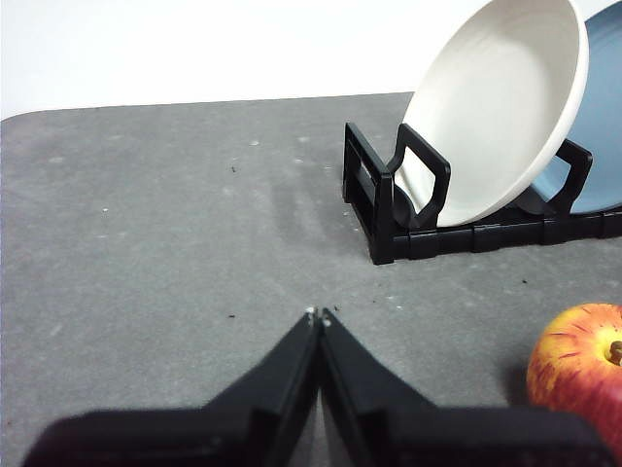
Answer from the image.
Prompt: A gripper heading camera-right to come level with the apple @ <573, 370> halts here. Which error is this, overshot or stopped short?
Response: stopped short

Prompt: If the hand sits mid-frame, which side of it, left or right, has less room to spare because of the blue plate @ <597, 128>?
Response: right

